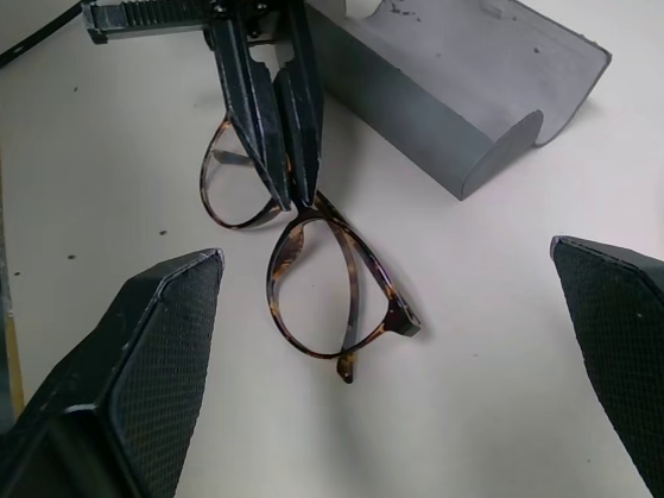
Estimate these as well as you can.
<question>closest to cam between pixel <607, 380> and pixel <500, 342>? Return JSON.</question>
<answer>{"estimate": "pixel <607, 380>"}</answer>
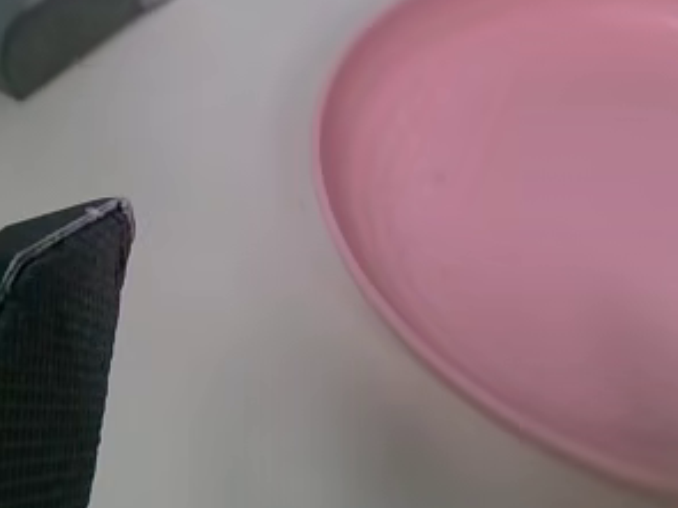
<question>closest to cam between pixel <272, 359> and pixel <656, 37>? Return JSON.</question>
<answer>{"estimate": "pixel <272, 359>"}</answer>
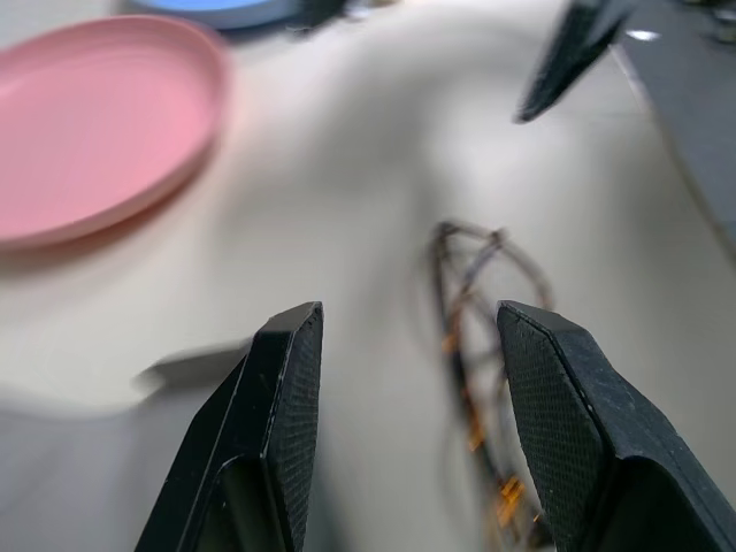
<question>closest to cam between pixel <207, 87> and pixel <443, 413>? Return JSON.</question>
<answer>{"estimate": "pixel <443, 413>"}</answer>
